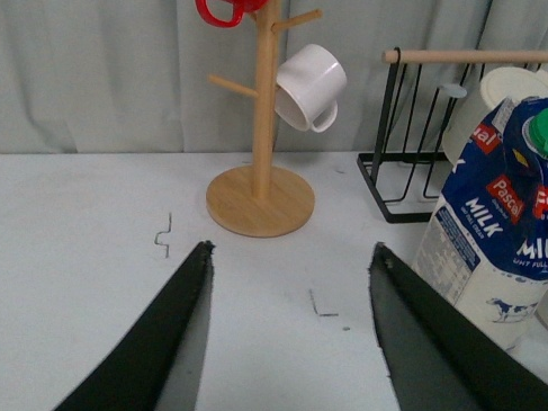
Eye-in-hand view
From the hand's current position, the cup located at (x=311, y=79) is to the right.
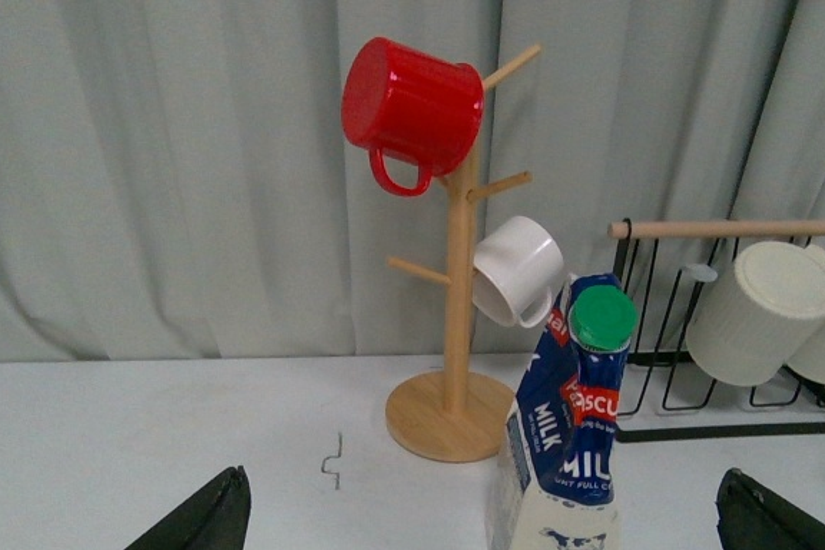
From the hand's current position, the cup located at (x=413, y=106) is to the left.
